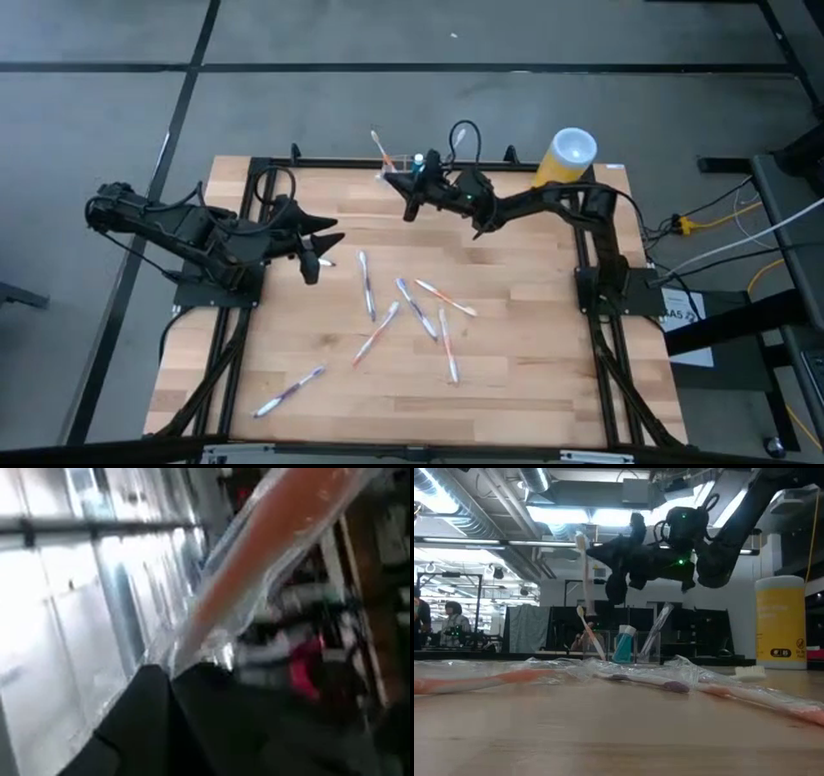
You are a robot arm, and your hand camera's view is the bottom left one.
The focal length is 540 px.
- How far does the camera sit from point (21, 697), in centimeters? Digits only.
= 374.5
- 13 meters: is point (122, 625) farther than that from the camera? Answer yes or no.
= No
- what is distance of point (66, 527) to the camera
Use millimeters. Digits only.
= 3604
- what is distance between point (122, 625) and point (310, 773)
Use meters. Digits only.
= 5.418
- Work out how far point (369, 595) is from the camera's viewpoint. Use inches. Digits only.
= 66.4
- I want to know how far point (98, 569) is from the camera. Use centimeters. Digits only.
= 508.5
